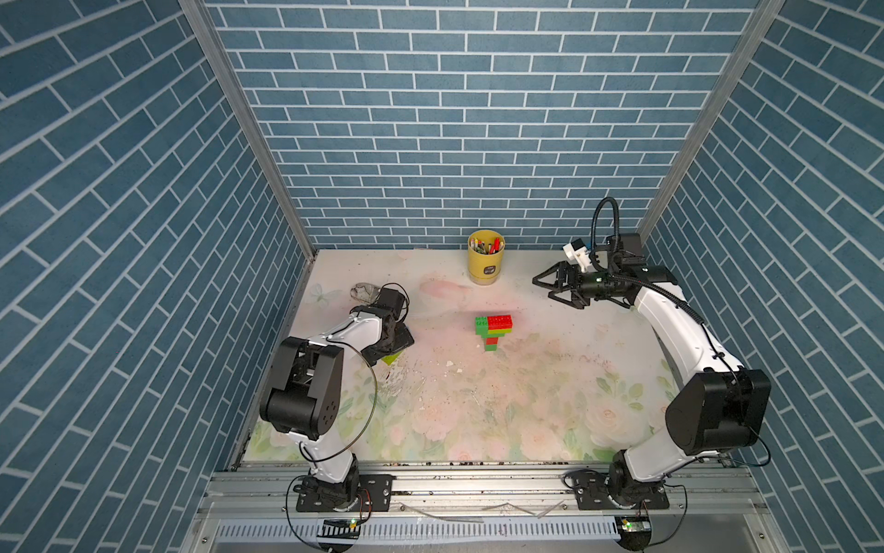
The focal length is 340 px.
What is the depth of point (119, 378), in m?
0.561
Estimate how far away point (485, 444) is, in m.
0.824
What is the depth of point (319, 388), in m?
0.481
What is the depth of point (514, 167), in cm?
101.3
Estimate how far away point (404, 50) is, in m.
0.782
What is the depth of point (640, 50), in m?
0.785
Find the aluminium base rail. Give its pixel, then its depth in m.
(230, 491), 0.765 m
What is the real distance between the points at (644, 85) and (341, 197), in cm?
90.5
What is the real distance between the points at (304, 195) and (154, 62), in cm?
48.5
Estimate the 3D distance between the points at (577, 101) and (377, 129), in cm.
53.1
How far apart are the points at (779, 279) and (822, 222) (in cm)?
13.5
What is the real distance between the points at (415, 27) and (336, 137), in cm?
35.1
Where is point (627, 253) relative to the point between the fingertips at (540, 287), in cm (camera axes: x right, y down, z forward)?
13.6, -6.9, -14.4
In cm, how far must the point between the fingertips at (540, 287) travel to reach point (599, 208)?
21.7
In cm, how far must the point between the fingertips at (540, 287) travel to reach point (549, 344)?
26.2
